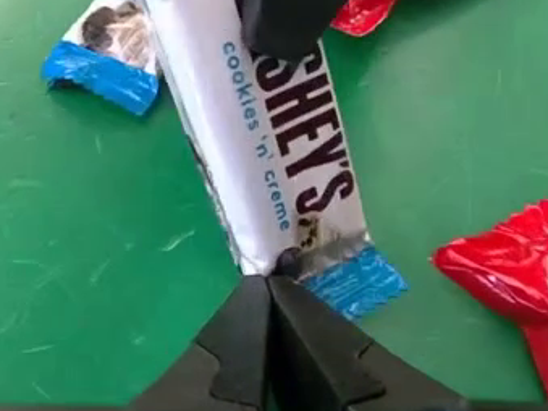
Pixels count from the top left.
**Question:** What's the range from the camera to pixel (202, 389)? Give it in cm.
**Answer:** 6.0 cm

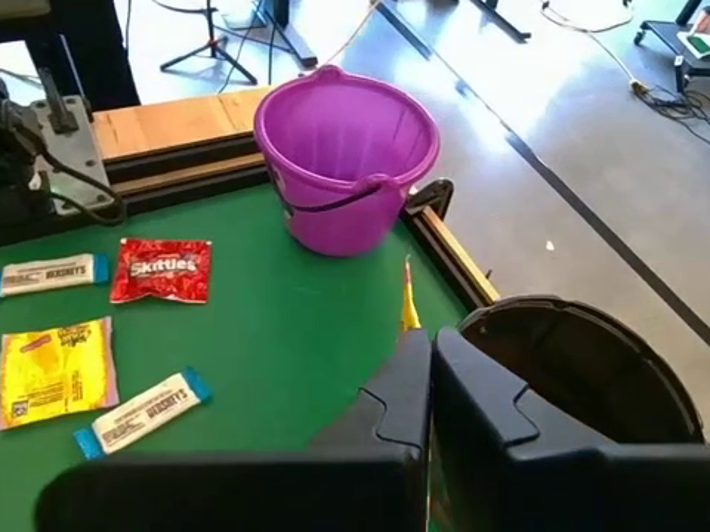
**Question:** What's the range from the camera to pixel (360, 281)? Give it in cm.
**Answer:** 49.6 cm

